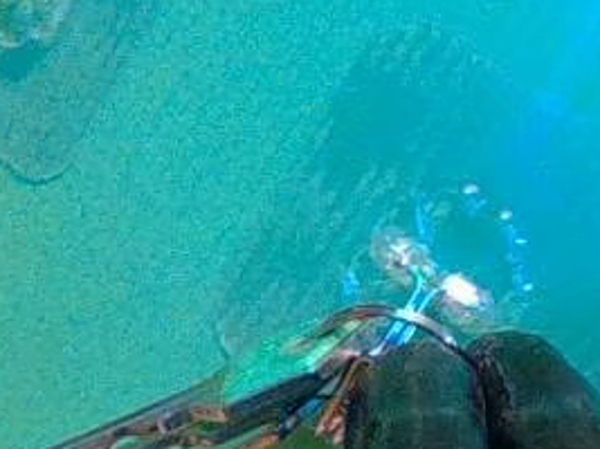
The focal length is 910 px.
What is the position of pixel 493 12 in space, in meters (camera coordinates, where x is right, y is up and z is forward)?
(0.024, 0.027, 0.116)

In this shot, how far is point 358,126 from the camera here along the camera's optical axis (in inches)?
4.91

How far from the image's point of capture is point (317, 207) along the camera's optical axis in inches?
5.00

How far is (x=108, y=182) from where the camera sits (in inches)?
5.75

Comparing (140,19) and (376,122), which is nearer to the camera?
(376,122)

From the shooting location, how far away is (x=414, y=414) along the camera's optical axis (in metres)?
0.08

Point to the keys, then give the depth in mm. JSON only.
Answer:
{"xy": [171, 429], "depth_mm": 137}

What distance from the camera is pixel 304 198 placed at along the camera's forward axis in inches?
5.04

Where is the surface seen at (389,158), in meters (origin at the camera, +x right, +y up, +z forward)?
(0.012, 0.009, 0.122)

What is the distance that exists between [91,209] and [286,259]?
3.7 centimetres

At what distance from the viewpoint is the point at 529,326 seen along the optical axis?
0.11 meters

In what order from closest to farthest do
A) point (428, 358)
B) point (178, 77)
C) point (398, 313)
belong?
point (428, 358), point (398, 313), point (178, 77)

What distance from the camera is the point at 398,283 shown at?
0.393ft

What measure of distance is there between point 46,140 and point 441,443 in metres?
0.10

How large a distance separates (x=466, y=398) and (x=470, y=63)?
47mm

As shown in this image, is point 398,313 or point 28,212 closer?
point 398,313

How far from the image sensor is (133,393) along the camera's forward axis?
0.14 m

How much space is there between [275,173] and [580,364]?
50mm
